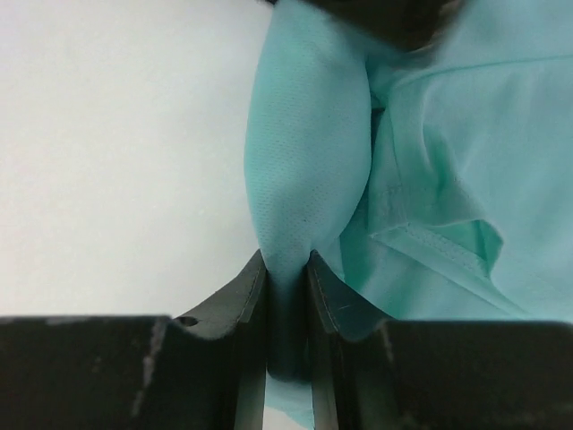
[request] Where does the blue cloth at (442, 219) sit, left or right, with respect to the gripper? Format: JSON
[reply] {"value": "right"}
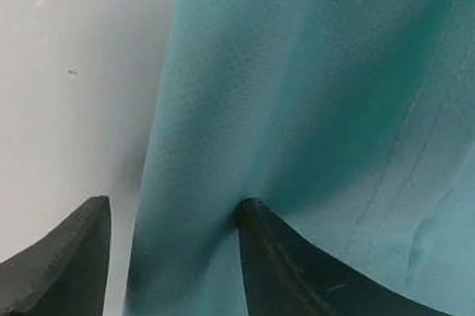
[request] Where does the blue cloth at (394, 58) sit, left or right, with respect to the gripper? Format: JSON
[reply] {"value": "right"}
